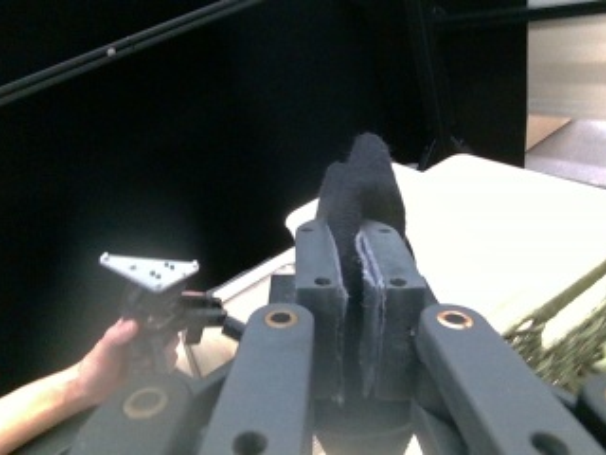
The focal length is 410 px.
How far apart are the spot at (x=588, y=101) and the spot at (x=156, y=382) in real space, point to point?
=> 1.87 metres
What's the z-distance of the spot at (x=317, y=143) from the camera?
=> 1.51 metres
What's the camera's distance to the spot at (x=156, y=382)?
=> 0.06 metres
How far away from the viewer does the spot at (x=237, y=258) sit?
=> 1.52 metres
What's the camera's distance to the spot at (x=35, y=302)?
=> 1.26 metres
